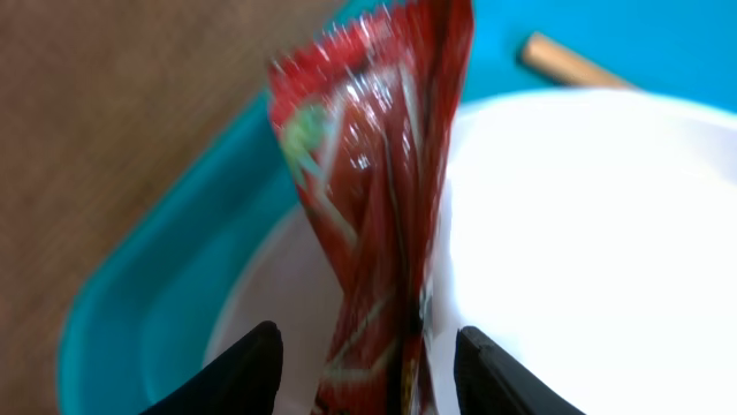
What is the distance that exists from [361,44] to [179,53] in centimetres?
7.1

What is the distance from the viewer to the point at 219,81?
0.12m

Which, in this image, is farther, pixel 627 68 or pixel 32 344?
pixel 32 344

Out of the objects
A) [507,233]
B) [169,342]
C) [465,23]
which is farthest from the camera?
[169,342]

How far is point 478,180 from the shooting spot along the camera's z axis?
3.77 inches

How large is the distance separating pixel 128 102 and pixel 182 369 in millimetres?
89

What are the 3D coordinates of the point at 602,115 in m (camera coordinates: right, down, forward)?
(0.055, -0.022, 0.087)

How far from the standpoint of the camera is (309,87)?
8.3 cm

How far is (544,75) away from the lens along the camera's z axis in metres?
0.10

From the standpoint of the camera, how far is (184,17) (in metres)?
0.12

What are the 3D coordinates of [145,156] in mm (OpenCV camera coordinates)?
(-73, -17, 121)

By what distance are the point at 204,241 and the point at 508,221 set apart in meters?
0.09

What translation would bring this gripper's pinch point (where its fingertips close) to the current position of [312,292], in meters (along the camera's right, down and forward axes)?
(-0.016, -0.009, 0.016)

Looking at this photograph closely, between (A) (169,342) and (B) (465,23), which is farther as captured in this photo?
(A) (169,342)

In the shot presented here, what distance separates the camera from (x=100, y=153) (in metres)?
0.12

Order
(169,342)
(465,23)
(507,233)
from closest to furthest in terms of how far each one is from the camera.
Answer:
1. (465,23)
2. (507,233)
3. (169,342)

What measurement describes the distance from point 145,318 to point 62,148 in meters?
0.06

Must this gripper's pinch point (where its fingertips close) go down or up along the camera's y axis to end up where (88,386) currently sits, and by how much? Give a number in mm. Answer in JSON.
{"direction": "down", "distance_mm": 20}

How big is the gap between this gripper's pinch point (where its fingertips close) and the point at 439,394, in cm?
3.5

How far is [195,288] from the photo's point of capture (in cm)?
12.1

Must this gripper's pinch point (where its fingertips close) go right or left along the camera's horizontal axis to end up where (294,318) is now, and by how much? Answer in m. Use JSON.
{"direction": "left", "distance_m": 0.022}

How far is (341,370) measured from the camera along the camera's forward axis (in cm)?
8.6

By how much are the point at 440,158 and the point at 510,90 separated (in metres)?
0.04

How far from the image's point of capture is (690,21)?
0.10 meters

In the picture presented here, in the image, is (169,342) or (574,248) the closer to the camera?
(574,248)

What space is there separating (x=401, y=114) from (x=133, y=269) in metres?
0.09

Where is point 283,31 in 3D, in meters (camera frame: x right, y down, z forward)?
(-0.027, -0.055, 0.115)
